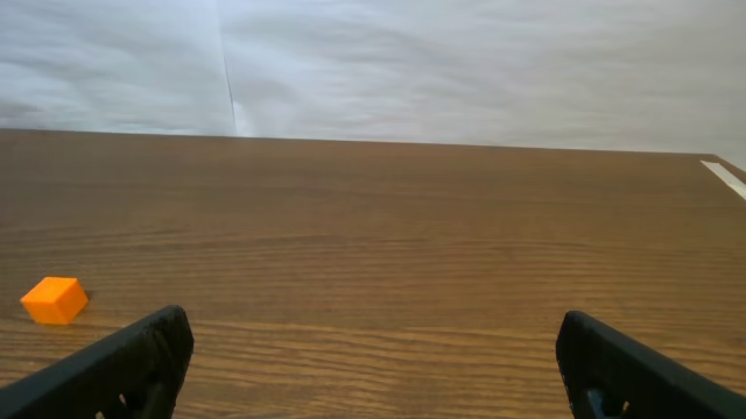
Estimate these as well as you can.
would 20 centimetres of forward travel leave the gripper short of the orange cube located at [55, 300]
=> no
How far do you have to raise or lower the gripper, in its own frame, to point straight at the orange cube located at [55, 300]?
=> down by 12.5 centimetres
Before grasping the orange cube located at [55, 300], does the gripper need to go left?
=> yes
